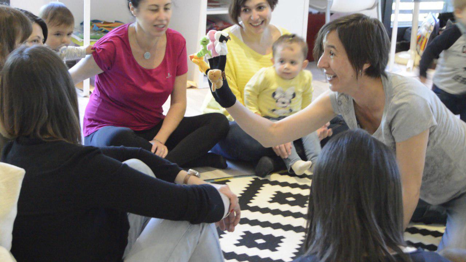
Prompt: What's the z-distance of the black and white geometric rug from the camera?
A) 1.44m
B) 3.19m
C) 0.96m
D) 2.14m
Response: B

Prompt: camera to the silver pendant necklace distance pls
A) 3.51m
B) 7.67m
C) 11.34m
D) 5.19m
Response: A

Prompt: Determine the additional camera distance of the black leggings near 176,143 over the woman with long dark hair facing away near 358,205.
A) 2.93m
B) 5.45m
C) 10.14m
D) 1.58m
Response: D

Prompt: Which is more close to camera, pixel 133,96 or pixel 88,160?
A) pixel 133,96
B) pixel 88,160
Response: B

